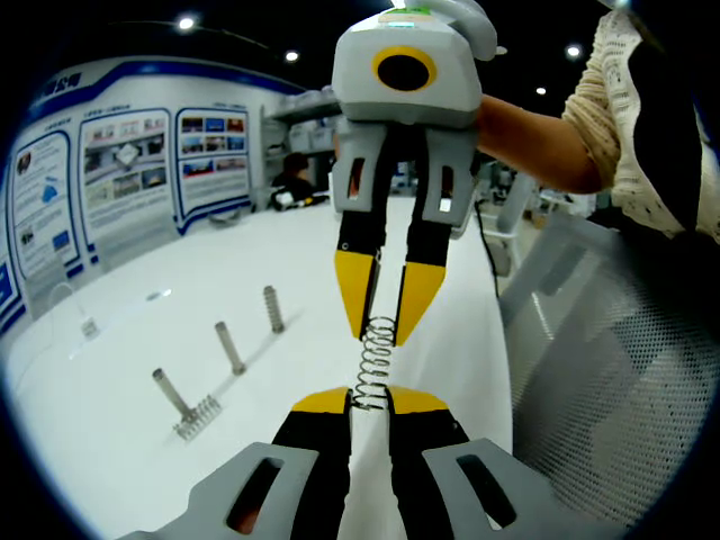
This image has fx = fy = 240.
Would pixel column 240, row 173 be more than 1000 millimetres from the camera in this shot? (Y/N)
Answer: Y
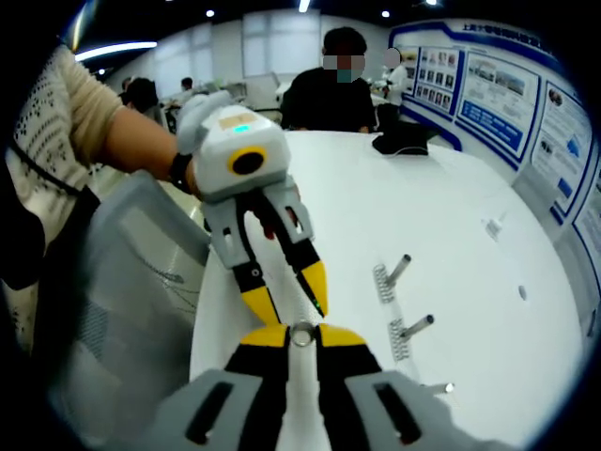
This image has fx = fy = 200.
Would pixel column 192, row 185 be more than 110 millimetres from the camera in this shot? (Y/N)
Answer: Y
